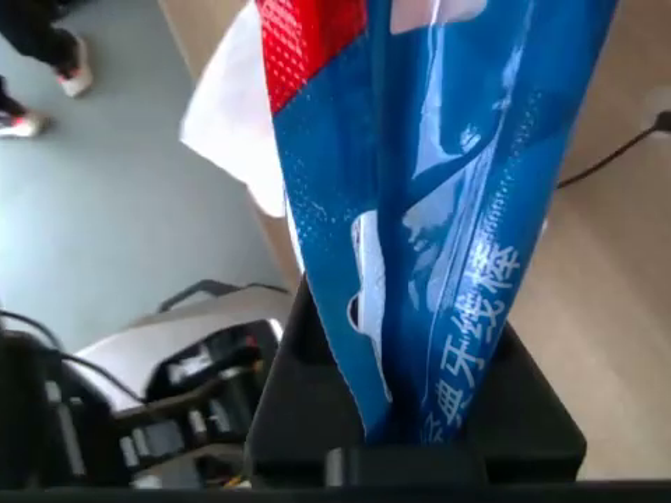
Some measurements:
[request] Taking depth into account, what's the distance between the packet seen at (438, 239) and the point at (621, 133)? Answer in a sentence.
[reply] The direct distance between the packet seen at (438, 239) and the point at (621, 133) works out to 442 mm.
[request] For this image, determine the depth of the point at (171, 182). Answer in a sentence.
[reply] Looking through the camera, the point at (171, 182) is about 1398 mm away.
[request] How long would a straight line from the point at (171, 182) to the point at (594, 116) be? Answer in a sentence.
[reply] The segment joining the point at (171, 182) and the point at (594, 116) has a length of 1229 mm.
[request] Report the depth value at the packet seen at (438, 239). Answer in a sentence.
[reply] The estimated depth of the packet seen at (438, 239) from the camera is 64 mm.
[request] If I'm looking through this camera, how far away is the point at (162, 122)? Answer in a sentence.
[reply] The distance between the lens and the point at (162, 122) is 1480 mm.
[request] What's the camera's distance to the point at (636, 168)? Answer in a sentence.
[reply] In camera coordinates, the point at (636, 168) has a depth of 401 mm.
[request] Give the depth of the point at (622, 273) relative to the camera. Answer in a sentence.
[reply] Measured from the camera, the point at (622, 273) is 378 mm away.
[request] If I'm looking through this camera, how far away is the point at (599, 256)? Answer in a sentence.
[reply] Looking through the camera, the point at (599, 256) is about 386 mm away.
